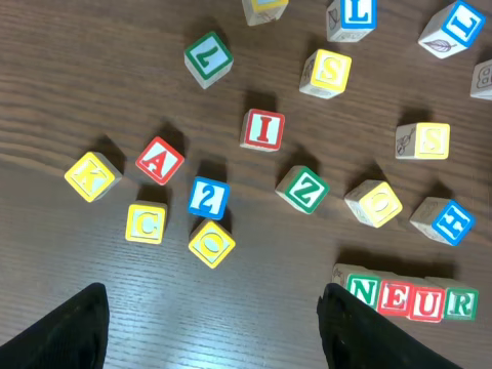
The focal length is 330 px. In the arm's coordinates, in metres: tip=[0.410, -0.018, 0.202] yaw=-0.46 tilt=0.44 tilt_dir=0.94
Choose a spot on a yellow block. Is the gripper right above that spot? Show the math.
Yellow block: pixel (212, 244)
Where the gripper would land: (192, 216)
Error right in the picture ≈ 0.016 m
Error up in the picture ≈ -0.020 m
Picture right, in the arm's axes = (cos(yaw), sin(yaw)) = (cos(-0.46), sin(-0.46)) = (0.896, -0.444)
Picture up, in the arm's axes = (-sin(yaw), cos(yaw)) = (0.444, 0.896)
Move = error right × picture right + error up × picture up = 0.016 × (0.896, -0.444) + (-0.020) × (0.444, 0.896) = (0.005, -0.025) m
Goal = tip + move = (0.410, -0.018) + (0.005, -0.025) = (0.415, -0.043) m
Distance to move = √(0.005² + (-0.025)²) = 0.025 m
Lined up (within 0.02 m)? 0.025 ≥ 0.02, so no
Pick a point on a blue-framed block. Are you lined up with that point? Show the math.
Blue-framed block: pixel (201, 210)
Where the gripper would land: (192, 216)
Error right in the picture ≈ 0.006 m
Error up in the picture ≈ 0.008 m
Picture right, in the arm's axes = (cos(yaw), sin(yaw)) = (cos(-0.46), sin(-0.46)) = (0.896, -0.444)
Picture up, in the arm's axes = (-sin(yaw), cos(yaw)) = (0.444, 0.896)
Move = error right × picture right + error up × picture up = 0.006 × (0.896, -0.444) + 0.008 × (0.444, 0.896) = (0.009, 0.005) m
Goal = tip + move = (0.410, -0.018) + (0.009, 0.005) = (0.419, -0.013) m
Distance to move = √(0.009² + 0.005²) = 0.010 m
Lined up (within 0.02 m)? 0.010 < 0.02, so yes
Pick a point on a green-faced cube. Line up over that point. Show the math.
Green-faced cube: pixel (207, 56)
Where the gripper would land: (192, 216)
Error right in the picture ≈ 0.011 m
Error up in the picture ≈ 0.131 m
Picture right, in the arm's axes = (cos(yaw), sin(yaw)) = (cos(-0.46), sin(-0.46)) = (0.896, -0.444)
Picture up, in the arm's axes = (-sin(yaw), cos(yaw)) = (0.444, 0.896)
Move = error right × picture right + error up × picture up = 0.011 × (0.896, -0.444) + 0.131 × (0.444, 0.896) = (0.068, 0.112) m
Goal = tip + move = (0.410, -0.018) + (0.068, 0.112) = (0.478, 0.094) m
Distance to move = √(0.068² + 0.112²) = 0.131 m
Lined up already (within 0.02 m)? 0.131 ≥ 0.02, so no
